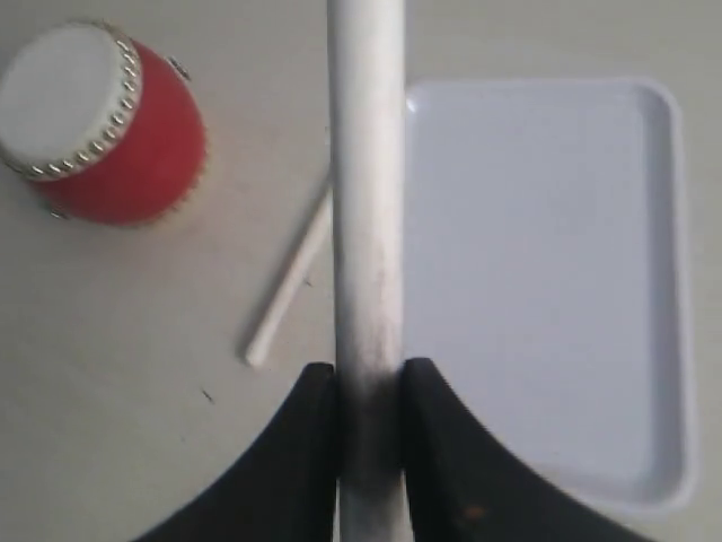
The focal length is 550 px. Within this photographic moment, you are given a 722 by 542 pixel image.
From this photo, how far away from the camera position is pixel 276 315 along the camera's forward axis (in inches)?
15.81

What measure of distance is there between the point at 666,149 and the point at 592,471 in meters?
0.205

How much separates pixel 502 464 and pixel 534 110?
14.24 inches

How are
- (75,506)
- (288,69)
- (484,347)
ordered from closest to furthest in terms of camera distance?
(484,347)
(75,506)
(288,69)

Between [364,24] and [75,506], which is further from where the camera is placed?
[75,506]

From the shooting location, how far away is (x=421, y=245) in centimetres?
38.8

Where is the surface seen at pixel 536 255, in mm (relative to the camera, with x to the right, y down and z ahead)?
(116, 4, 364)

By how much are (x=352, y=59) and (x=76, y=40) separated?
378 mm

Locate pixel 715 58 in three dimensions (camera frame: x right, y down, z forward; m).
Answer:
(0.238, -0.128, 0.375)

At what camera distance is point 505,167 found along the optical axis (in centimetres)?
39.0

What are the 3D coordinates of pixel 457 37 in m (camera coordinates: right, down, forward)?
(0.077, -0.166, 0.438)

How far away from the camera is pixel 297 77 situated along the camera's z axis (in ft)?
1.542

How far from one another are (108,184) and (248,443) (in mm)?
201

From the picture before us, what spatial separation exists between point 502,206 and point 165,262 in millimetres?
265

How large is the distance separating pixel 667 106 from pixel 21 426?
0.522 metres

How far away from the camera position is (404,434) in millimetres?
105

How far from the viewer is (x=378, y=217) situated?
0.323 ft

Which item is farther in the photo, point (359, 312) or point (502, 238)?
point (502, 238)

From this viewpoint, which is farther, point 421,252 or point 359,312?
point 421,252

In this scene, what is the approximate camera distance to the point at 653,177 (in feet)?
1.178

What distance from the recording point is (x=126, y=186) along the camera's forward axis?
394mm

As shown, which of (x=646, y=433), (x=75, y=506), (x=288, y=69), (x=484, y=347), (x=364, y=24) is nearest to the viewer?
(x=364, y=24)

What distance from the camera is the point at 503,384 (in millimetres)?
343
